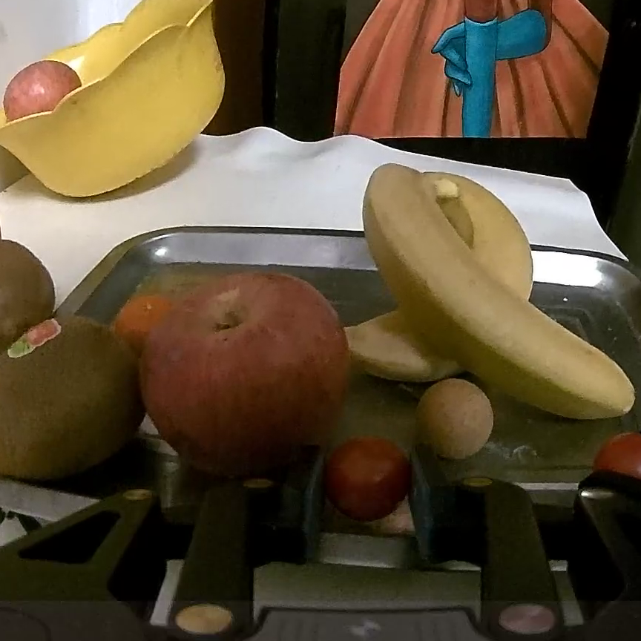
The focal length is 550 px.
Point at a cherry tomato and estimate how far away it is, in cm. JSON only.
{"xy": [367, 477], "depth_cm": 14.7}
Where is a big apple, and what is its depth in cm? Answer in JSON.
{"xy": [242, 371], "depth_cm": 14.9}
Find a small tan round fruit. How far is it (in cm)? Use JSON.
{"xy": [453, 417], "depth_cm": 18.2}
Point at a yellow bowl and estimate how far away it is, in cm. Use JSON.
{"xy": [124, 107], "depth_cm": 30.2}
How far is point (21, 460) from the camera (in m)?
0.145
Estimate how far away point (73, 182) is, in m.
0.341
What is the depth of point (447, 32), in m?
0.784
